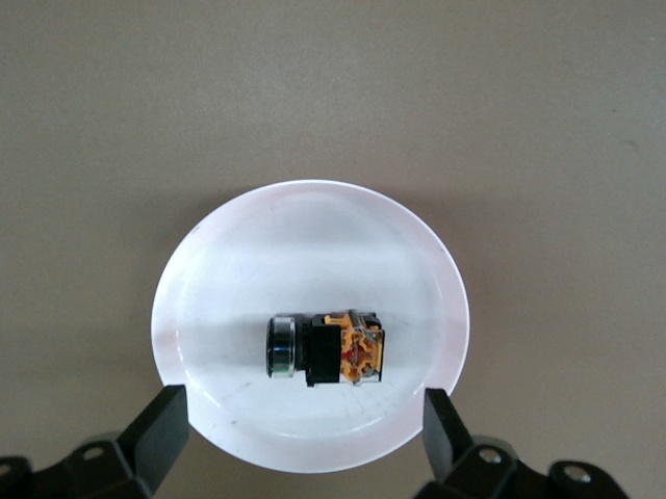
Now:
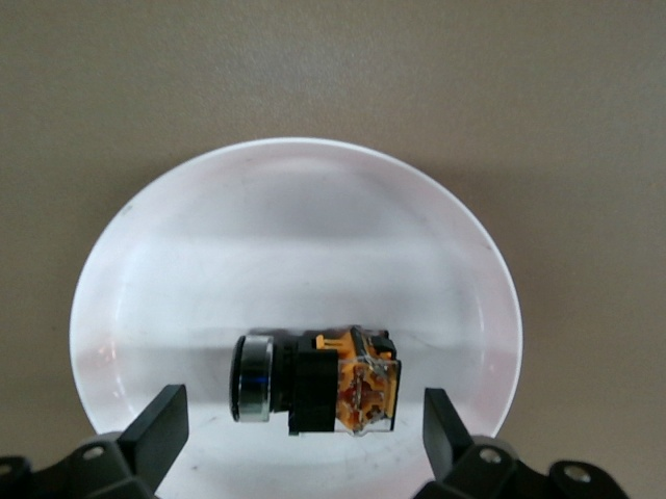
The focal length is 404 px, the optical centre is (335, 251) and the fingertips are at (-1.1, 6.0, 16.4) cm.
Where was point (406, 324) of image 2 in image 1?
[388, 307]
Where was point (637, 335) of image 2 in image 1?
[554, 311]
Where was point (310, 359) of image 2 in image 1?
[321, 331]
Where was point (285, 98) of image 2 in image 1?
[300, 151]
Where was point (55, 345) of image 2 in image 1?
[131, 329]
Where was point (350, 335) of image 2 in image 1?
[348, 315]
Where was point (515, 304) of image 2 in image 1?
[463, 291]
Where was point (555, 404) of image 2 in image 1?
[498, 365]
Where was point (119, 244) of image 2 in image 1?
[186, 255]
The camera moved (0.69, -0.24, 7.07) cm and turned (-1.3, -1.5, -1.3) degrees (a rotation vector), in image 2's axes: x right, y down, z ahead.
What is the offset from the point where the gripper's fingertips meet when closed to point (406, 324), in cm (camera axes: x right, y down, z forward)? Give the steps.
Same point in image 1: (388, 307)
Lens distortion: small
Without the rotation = (388, 307) rotated by (1.3, 1.5, 1.3) degrees = (397, 299)
Shift in y = 299 - 324 = -25 px
Pixels from centre = 299 - 251 = 48 px
Depth = (focal length × move down - pixels from centre × move ahead) / shift = (404 × (-0.24) - 48 × 7.07) / (-25) = (-96.96 - 339.36) / (-25) = -436.32 / (-25) = 17.5 cm
Right of the camera = (x - centre x) × depth / focal length = (406 - 335) × 17.5 / 404 = 3.1 cm
Down from the camera = (y - centre y) × depth / focal length = (324 - 251) × 17.5 / 404 = 3.2 cm
Offset = (right, down, depth) - fingertips = (3.1, 3.2, 17.5) - (-1.1, 6.0, 16.4) = (4.2, -2.8, 1.1) cm
Between the fingers? no
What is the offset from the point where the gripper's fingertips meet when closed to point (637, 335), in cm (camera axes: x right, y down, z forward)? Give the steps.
Same point in image 1: (554, 311)
Lens distortion: small
Without the rotation = (554, 311) rotated by (1.3, 1.5, 1.3) degrees = (566, 308)
Shift in x = 566 - 637 = -71 px
Pixels from centre = 566 - 335 = 231 px
Depth = (focal length × move right - pixels from centre × move ahead) / shift = (404 × 0.69 - 231 × 7.07) / (-71) = (278.76 - 1633.17) / (-71) = -1354.41 / (-71) = 19.1 cm
Right of the camera ≈ 14.5 cm
Down from the camera ≈ 4.0 cm
Offset = (right, down, depth) - fingertips = (14.5, 4.0, 19.1) - (-1.1, 6.0, 16.4) = (15.6, -2.0, 2.7) cm
Between the fingers? no
